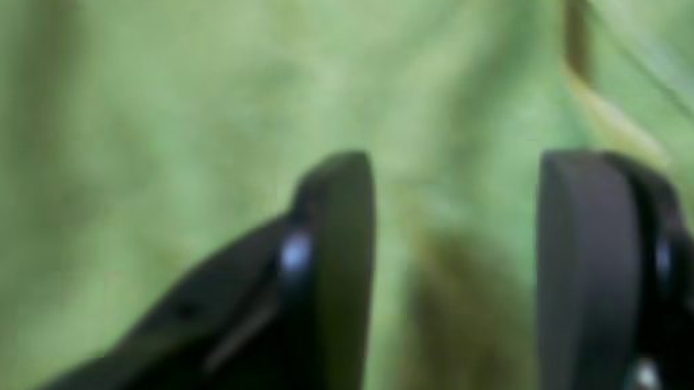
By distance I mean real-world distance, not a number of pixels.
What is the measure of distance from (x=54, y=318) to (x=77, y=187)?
26mm

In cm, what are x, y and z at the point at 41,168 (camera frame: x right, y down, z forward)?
(-5.7, -0.4, 15.2)

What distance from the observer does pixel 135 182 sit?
0.155 metres

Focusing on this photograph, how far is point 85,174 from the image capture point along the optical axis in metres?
0.154

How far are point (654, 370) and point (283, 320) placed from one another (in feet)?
0.150

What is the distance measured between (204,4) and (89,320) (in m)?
0.071

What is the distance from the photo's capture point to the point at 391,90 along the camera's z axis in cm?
16.1

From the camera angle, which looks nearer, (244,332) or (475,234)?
(244,332)

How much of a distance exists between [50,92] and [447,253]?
0.084 metres

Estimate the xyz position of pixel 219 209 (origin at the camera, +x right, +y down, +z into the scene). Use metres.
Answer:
(-0.025, 0.003, 0.153)

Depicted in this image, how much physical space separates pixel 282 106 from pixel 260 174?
16mm

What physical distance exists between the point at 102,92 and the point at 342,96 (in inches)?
1.89

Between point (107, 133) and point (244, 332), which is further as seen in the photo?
point (107, 133)

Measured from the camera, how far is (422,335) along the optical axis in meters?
0.142

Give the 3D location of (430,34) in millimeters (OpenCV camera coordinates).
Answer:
(19, -35, 166)

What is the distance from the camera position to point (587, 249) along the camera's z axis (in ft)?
0.275

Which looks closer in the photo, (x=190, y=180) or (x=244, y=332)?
(x=244, y=332)

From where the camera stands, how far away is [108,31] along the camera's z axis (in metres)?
0.165

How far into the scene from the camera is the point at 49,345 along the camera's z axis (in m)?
0.143

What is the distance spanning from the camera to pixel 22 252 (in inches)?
5.78

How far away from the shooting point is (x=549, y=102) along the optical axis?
15.7cm
